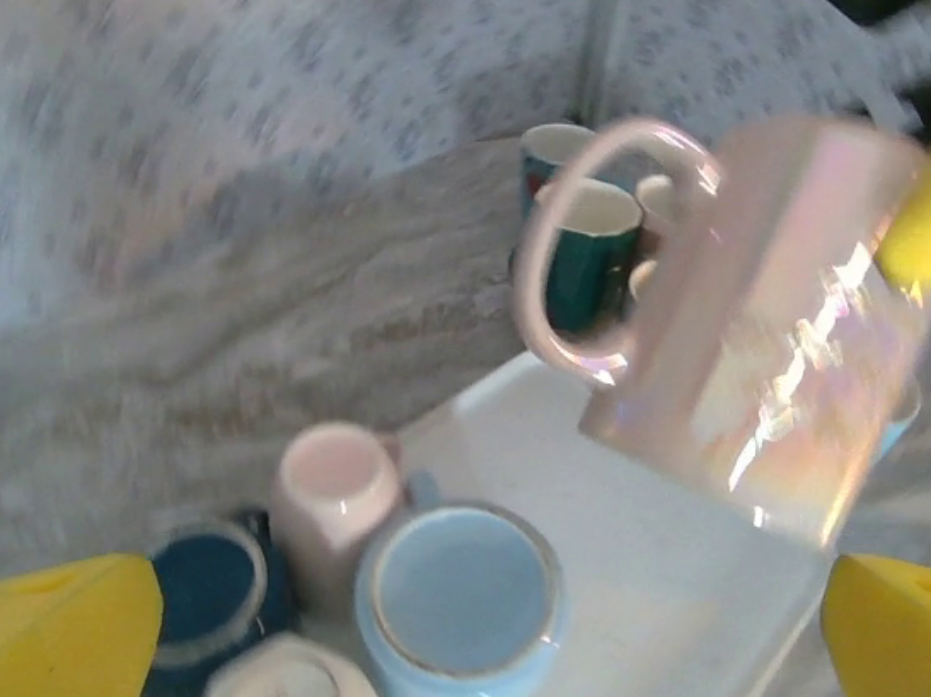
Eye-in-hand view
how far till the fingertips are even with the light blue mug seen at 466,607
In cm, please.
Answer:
The light blue mug seen at 466,607: 16.1 centimetres.
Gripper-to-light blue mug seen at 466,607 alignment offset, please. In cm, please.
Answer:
The move is 1.0 centimetres left and 17.5 centimetres down.
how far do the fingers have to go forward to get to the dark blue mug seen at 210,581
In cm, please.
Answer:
Looks like 16.4 centimetres.
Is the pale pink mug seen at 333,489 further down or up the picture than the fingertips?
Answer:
The pale pink mug seen at 333,489 is further up in the picture.
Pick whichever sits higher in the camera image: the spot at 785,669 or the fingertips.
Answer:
The fingertips are higher in the camera image.
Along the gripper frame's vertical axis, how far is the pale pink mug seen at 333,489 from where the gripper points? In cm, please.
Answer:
The up/down offset of the pale pink mug seen at 333,489 from the tool axis, in gripper coordinates, is 13.8 centimetres down.
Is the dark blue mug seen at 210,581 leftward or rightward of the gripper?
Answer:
It's left for the dark blue mug seen at 210,581.
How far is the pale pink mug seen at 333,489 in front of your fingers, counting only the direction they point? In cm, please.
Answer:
That'd be 20.0 centimetres.
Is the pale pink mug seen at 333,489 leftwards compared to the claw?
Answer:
yep
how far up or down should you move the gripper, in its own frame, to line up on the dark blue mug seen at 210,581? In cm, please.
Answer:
The TCP, moving up or down in the gripper frame to center on the dark blue mug seen at 210,581, needs to go 16.5 centimetres down.
